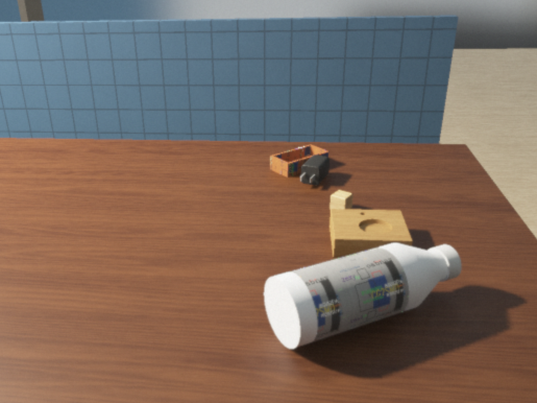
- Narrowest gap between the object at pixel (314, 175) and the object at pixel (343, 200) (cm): 4.9cm
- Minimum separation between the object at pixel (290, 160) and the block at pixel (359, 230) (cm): 14.5cm
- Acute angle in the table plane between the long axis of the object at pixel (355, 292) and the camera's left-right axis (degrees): 28 deg
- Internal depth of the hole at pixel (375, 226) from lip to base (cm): 0.5cm
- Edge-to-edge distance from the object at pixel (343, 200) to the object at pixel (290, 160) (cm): 9.9cm
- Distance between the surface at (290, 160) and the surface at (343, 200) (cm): 16.3cm
